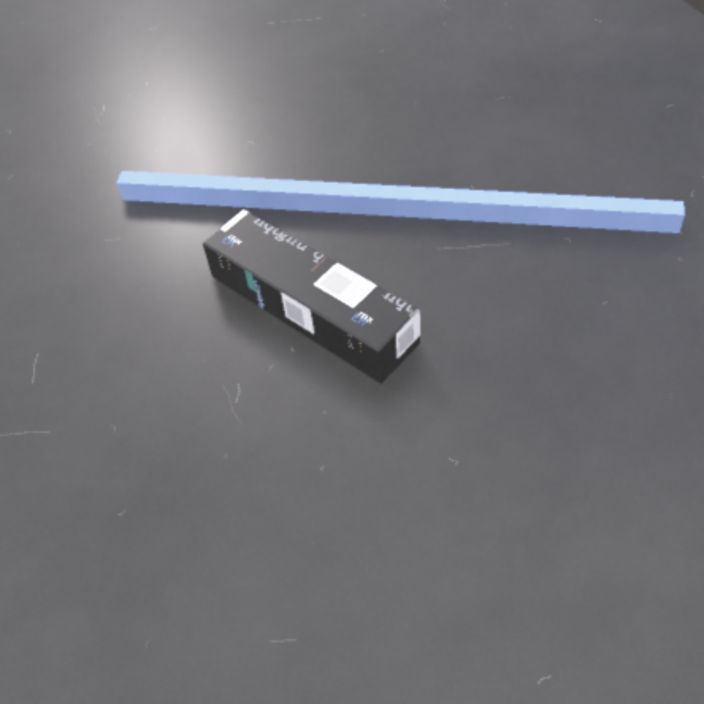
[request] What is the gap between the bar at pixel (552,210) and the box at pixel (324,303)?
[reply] 24 millimetres
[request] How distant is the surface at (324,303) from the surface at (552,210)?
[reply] 115 millimetres
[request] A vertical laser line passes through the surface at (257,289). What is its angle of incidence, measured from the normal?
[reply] 90 degrees
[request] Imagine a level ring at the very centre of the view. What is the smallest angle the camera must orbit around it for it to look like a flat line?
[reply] 52 degrees
